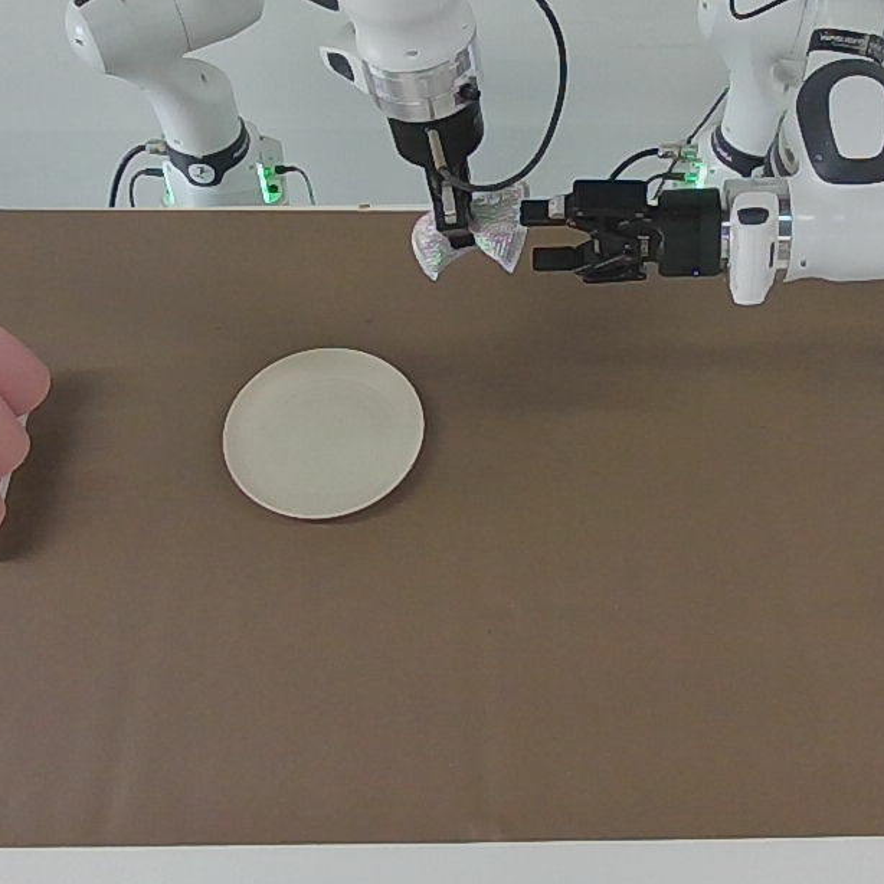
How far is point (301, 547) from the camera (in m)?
0.946
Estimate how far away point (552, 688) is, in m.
0.866
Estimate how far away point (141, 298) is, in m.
1.146
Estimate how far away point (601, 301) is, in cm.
115.8
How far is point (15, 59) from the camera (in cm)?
171.5
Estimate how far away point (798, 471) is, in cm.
101.2
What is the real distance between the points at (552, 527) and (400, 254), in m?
0.448
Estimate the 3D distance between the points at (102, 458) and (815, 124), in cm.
81.2
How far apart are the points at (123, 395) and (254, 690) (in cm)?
40.2
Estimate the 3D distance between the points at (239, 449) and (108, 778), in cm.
34.8
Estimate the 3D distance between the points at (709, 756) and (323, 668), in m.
0.379
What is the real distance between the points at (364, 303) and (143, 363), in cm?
28.2
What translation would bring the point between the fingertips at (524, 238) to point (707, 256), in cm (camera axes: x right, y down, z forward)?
14.7, 2.4, -5.4
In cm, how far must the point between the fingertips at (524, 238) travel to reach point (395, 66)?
21.3
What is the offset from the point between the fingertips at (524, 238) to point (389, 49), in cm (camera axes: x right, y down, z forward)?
-10.0, -10.1, -17.4
